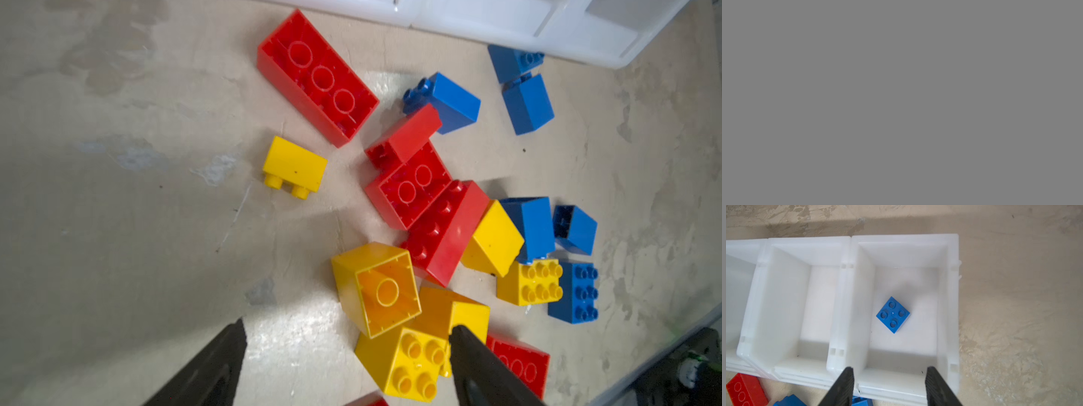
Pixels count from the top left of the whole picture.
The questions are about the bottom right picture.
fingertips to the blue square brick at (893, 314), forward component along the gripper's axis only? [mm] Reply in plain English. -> In the pointing direction, the distance still to close between the jaws and the blue square brick at (893, 314) is 101 mm.
